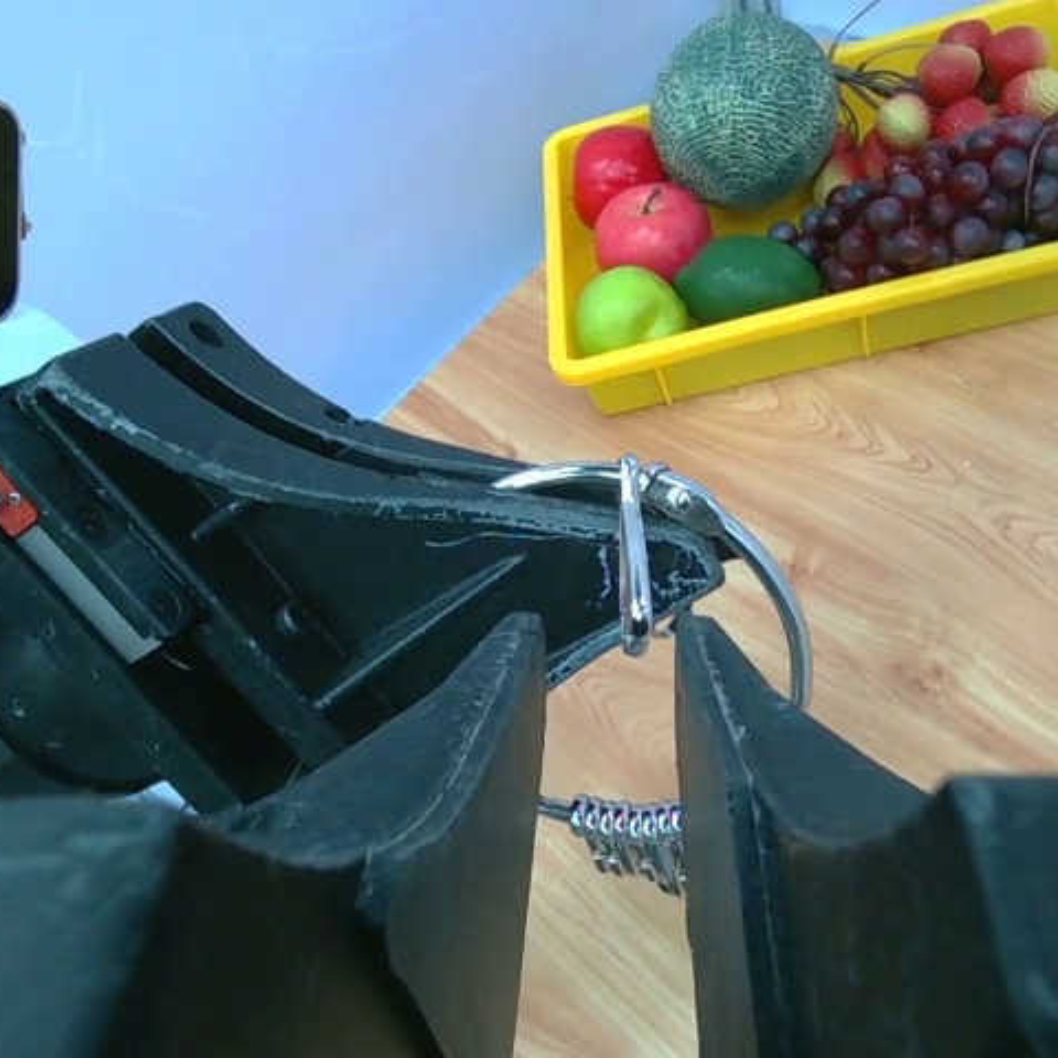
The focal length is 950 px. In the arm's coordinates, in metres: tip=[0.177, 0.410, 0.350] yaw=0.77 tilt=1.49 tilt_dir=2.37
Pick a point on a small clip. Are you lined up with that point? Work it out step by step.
Small clip: pixel (633, 563)
Where the gripper would land, going straight down: (816, 983)
Error right in the picture: about 0.007 m, ignoring height (the point only appears left of the landing spot because of the viewpoint)
Error up in the picture: about 0.021 m
Picture right, in the arm's axes = (cos(yaw), sin(yaw)) = (cos(0.77), sin(0.77)) = (0.718, 0.696)
Picture up, in the arm's axes = (-sin(yaw), cos(yaw)) = (-0.696, 0.718)
Move = error right * picture right + error up * picture up = 0.007 * (0.718, 0.696) + 0.021 * (-0.696, 0.718) = (-0.010, 0.020) m
New position = tip + move = (0.177, 0.410) + (-0.010, 0.020) = (0.167, 0.430) m
Distance to move = sqrt((-0.010)^2 + 0.020^2) = 0.022 m
Lined up (within 0.02 m)? 0.022 >= 0.02, so no
